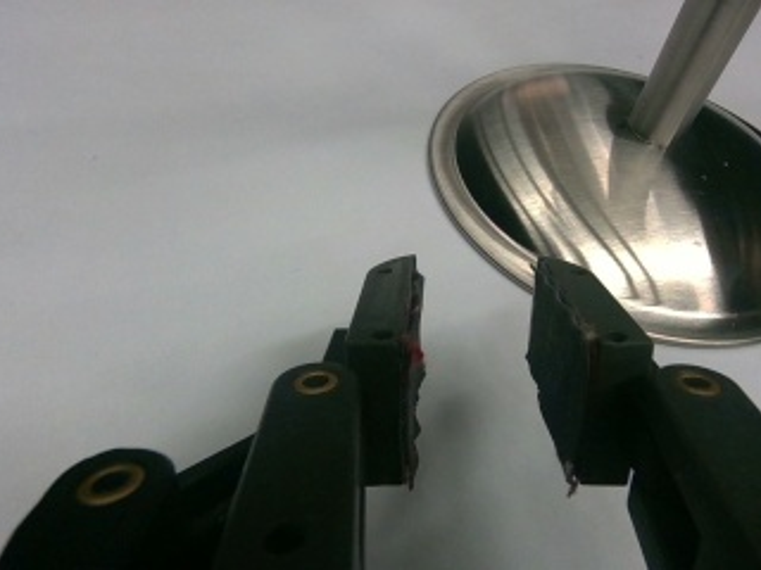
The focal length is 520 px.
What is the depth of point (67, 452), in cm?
10.8
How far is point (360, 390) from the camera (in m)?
0.073
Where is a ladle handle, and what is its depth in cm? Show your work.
Position in the image: (657, 110)
Opposite edges: (664, 47), (717, 78)
Apparent span = sqrt((717 - 664)**2 + (78 - 47)**2) = 61 px
True span ~ 1.8 cm
Depth = focal length * true span / apparent span = 520 * 1.8 / 61 = 15.3 cm
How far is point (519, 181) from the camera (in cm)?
17.2
